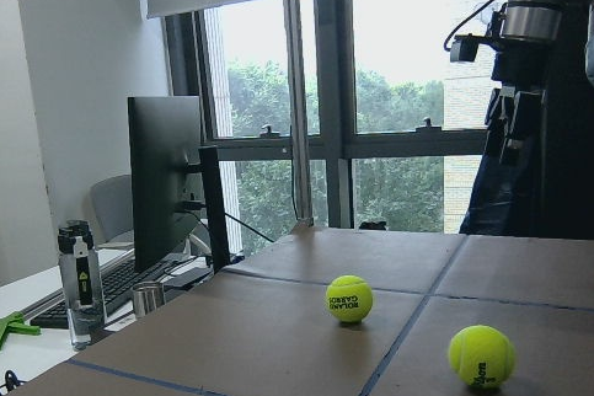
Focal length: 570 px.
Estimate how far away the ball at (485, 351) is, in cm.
61.8
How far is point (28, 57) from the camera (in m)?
2.189
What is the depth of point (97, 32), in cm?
252.4
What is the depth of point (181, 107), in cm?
124.5
